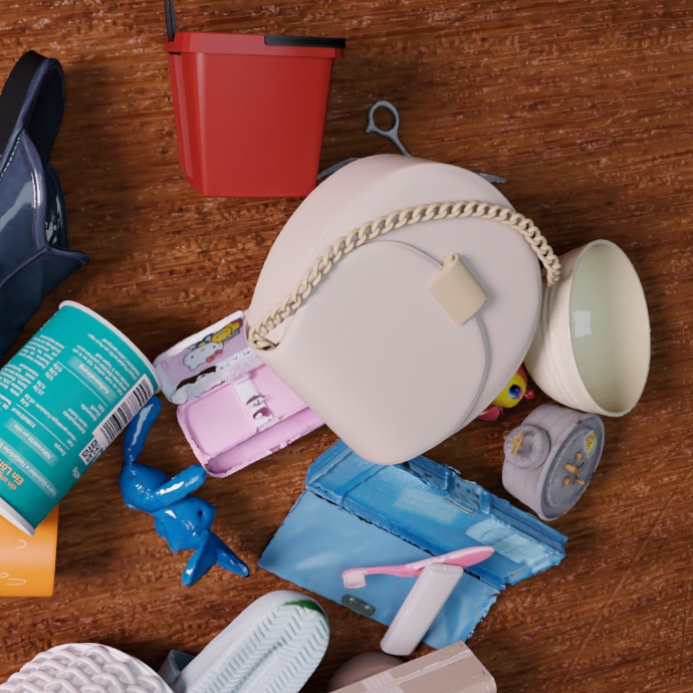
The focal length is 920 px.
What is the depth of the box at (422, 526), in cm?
83.3
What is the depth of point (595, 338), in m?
0.768
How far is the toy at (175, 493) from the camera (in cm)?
74.4
